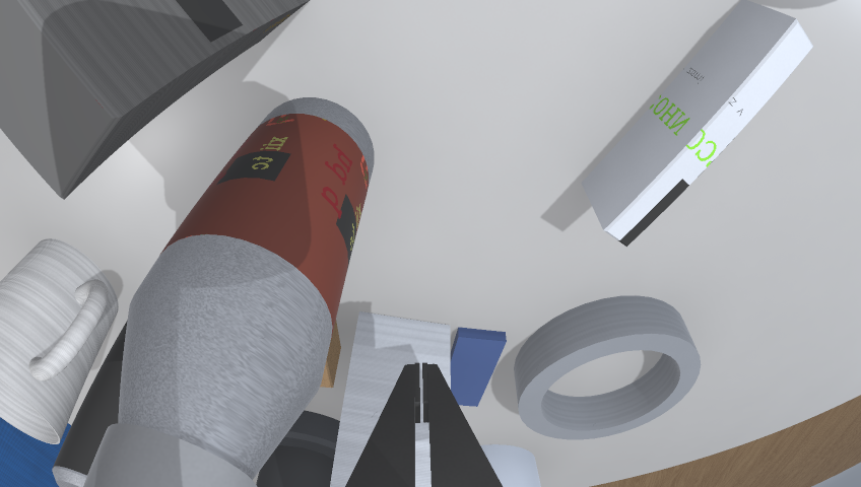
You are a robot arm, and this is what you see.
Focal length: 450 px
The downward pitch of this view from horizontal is 52 degrees.
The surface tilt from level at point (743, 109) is 0 degrees.
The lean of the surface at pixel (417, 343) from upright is 0 degrees.
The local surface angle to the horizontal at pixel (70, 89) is 0 degrees.
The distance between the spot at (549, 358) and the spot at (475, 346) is 0.037 meters.
